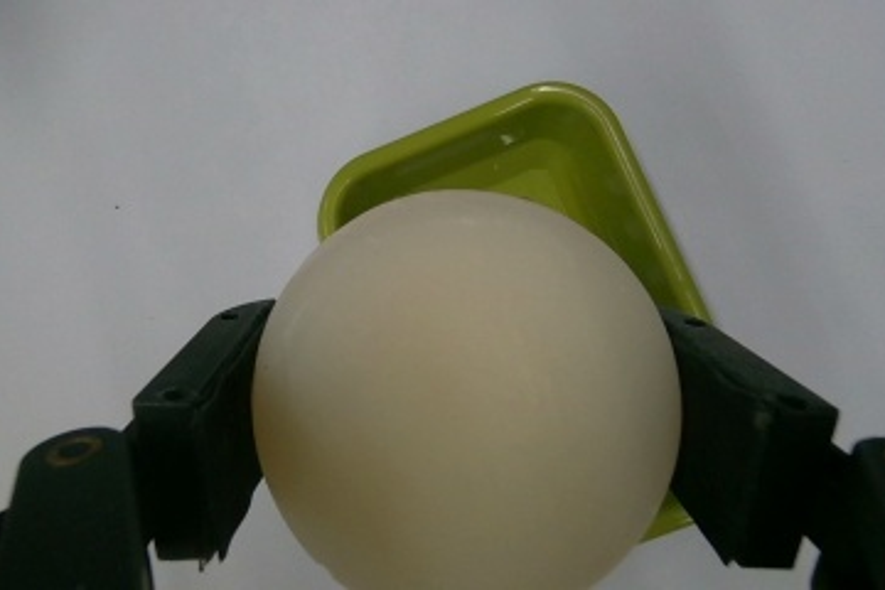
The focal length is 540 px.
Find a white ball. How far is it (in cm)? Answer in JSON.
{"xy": [468, 387], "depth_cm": 7.1}
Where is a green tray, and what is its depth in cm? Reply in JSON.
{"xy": [537, 148], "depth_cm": 17.2}
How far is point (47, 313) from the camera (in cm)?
20.4
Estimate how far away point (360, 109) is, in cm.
19.7
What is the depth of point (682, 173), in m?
0.181
